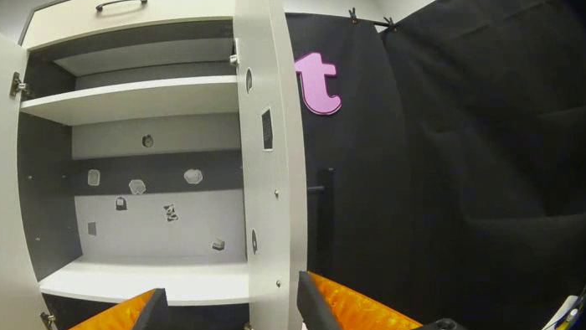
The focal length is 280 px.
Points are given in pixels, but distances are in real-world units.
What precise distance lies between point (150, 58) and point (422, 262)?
1.294 m

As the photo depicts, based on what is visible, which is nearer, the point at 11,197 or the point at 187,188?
the point at 11,197

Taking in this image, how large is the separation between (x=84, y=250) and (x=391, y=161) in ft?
3.873

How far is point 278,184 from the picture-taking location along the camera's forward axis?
23.0 cm

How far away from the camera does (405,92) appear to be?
1107 mm

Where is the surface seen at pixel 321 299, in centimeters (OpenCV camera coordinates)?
(1.8, 7.5, 11.9)

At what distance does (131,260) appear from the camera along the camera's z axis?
60.5 centimetres

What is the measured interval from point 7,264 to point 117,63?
1.993 ft

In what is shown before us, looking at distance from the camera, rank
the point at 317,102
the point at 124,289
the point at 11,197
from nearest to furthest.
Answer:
the point at 11,197 → the point at 124,289 → the point at 317,102

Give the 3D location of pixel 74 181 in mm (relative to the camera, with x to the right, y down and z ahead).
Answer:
(-603, 49, 566)

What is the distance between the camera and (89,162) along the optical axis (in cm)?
58.2

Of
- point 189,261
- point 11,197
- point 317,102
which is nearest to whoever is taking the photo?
point 11,197

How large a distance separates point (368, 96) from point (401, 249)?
745mm

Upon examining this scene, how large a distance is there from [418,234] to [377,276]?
268mm

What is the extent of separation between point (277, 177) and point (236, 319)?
20.57 inches

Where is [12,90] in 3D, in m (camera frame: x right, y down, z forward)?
(-0.507, -0.176, 0.273)

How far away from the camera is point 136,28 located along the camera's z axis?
367mm

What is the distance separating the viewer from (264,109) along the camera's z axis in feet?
0.862

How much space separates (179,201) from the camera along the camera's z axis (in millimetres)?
681

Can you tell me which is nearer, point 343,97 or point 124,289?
point 124,289

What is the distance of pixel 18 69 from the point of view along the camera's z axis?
10.76 inches

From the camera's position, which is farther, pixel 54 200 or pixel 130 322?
pixel 54 200

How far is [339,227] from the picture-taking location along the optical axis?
3.280ft
